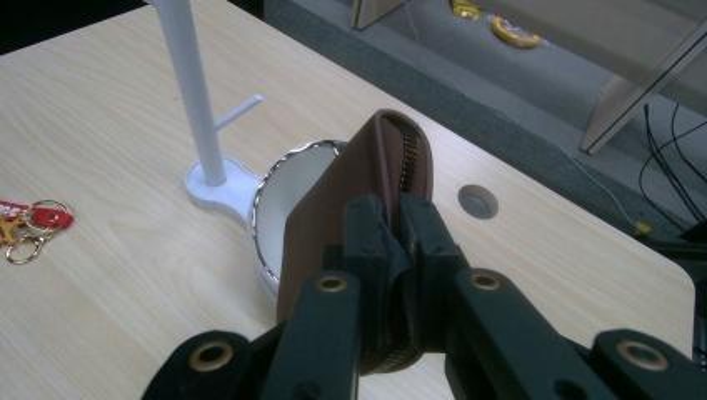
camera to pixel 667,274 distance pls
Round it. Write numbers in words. Forty-one centimetres.
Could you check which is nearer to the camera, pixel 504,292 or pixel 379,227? Pixel 504,292.
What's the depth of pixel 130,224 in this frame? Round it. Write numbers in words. Thirty-three centimetres.
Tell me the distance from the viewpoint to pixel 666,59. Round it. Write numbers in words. One hundred twenty-five centimetres.
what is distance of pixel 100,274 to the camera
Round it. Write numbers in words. Thirty centimetres.
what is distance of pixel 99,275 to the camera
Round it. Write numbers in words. Thirty centimetres.
